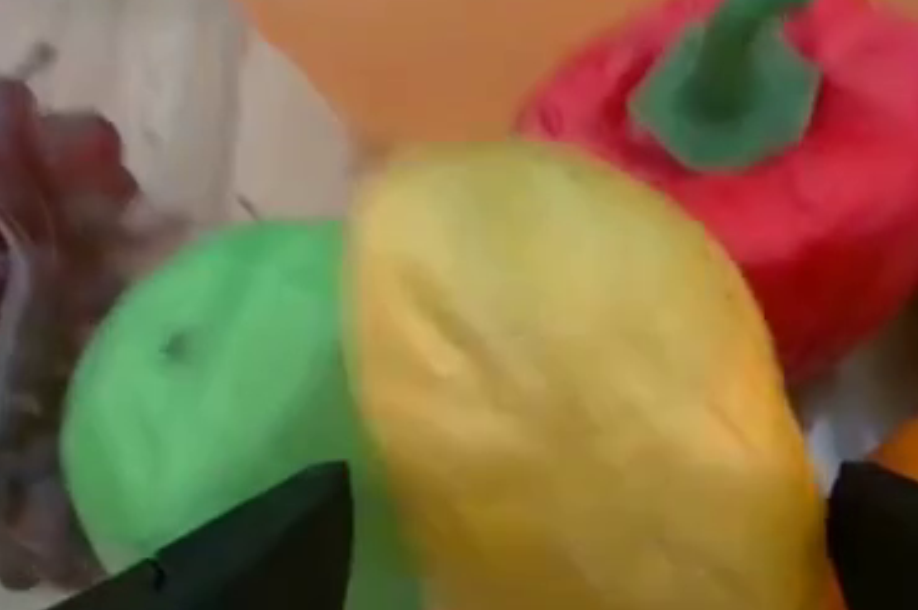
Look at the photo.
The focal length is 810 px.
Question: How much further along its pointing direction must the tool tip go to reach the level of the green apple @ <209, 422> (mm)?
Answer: 6 mm

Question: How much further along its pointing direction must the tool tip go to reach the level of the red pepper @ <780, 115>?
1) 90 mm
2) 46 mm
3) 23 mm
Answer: 2

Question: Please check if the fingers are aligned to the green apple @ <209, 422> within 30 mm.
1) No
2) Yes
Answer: 1

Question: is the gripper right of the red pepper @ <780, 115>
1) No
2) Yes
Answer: 1

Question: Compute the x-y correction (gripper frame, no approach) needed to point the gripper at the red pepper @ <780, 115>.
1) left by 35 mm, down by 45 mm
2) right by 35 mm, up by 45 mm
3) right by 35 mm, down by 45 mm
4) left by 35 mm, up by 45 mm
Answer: 2

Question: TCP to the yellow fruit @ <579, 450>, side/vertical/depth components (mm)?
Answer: left by 3 mm, up by 14 mm, back by 16 mm

